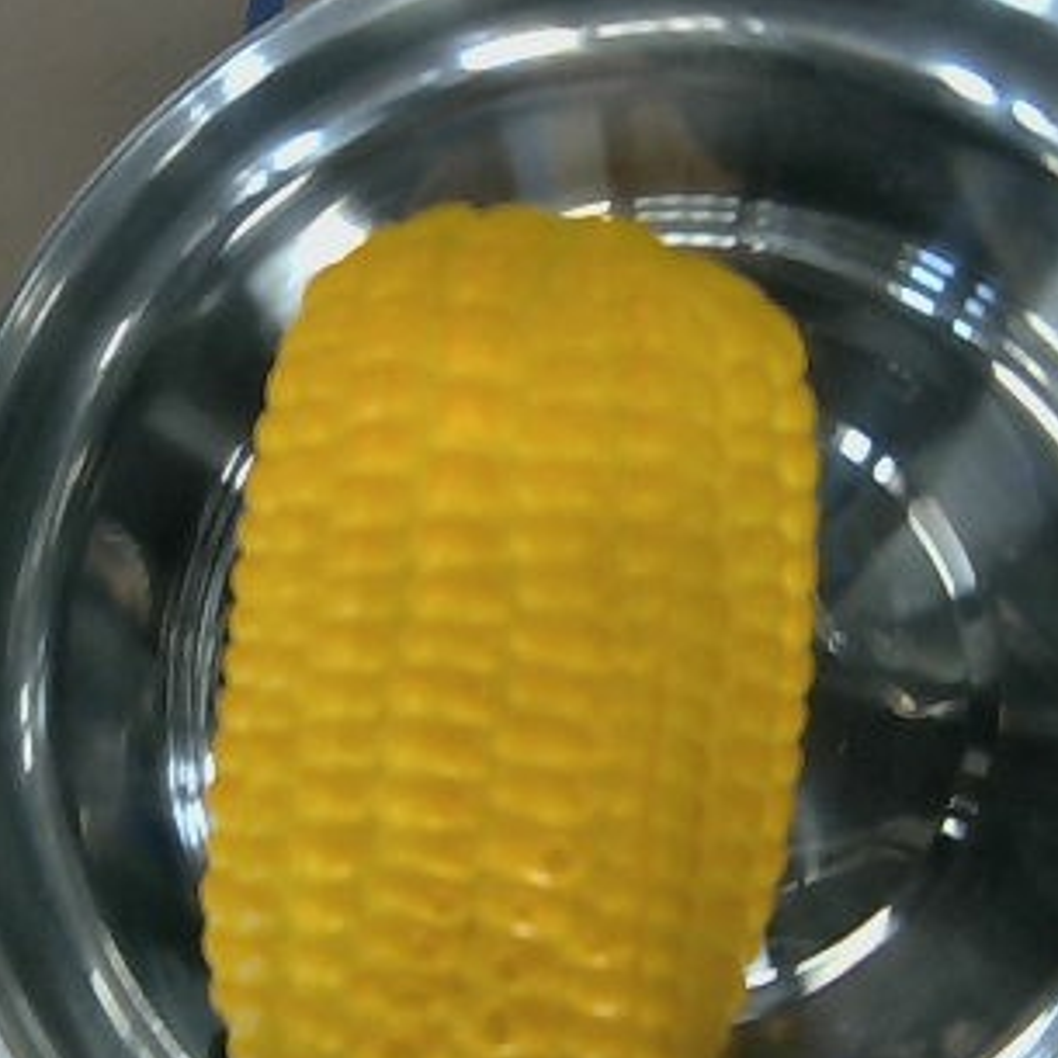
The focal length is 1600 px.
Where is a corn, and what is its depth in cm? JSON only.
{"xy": [529, 570], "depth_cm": 13.9}
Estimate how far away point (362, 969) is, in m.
0.135
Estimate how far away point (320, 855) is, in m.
0.138
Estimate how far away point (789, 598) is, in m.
0.142
